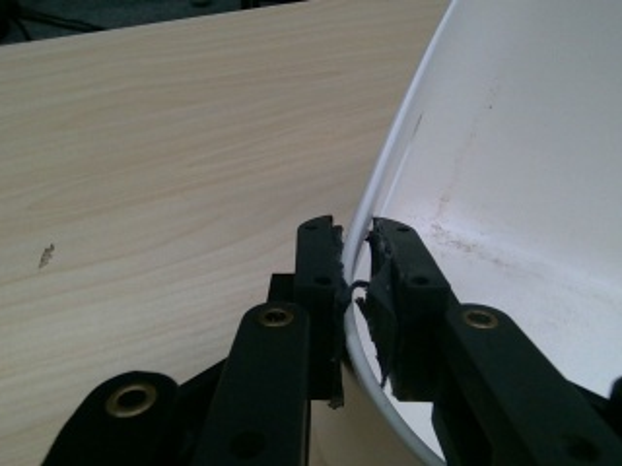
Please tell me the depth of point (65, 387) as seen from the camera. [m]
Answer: 0.203 meters
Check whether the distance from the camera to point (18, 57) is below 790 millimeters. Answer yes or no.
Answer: yes
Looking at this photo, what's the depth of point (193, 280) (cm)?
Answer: 23.9 centimeters
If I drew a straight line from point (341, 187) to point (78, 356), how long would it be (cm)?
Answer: 18.0 centimeters
